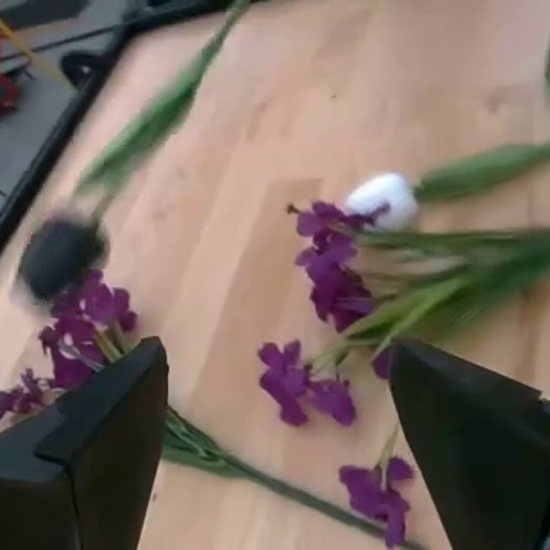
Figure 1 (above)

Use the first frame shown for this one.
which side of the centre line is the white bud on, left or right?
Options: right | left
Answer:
right
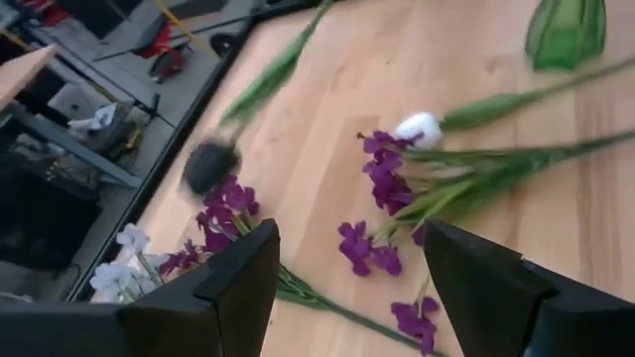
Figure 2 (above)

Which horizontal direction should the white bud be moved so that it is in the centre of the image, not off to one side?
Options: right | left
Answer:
left
